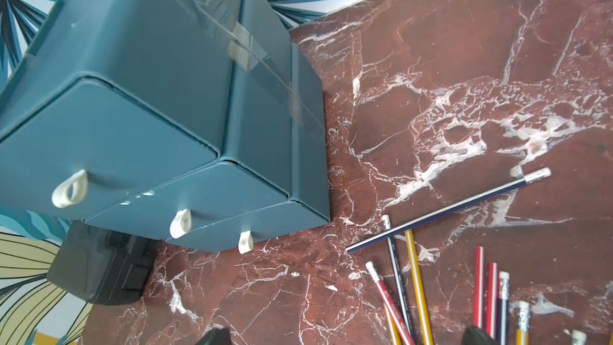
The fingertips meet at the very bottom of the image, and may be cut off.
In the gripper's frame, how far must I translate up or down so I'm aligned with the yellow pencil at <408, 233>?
5.5 cm down
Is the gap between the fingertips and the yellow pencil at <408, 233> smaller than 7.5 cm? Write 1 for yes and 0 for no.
0
